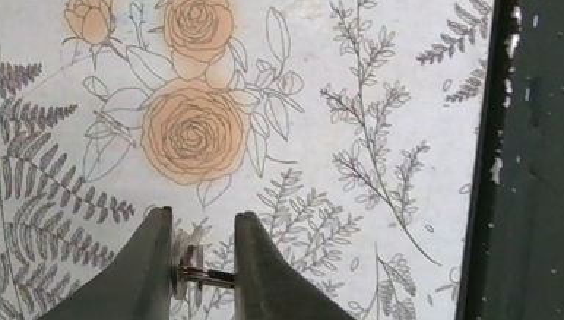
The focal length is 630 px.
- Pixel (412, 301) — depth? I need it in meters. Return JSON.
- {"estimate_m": 0.266}
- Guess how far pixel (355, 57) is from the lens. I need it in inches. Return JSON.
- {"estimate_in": 9.6}
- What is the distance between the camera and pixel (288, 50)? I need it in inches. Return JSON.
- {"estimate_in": 9.4}
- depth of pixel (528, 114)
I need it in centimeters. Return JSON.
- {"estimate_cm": 26.2}
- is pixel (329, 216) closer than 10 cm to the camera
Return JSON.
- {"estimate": false}
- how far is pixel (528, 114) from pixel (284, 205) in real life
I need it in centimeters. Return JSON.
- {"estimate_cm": 10.5}
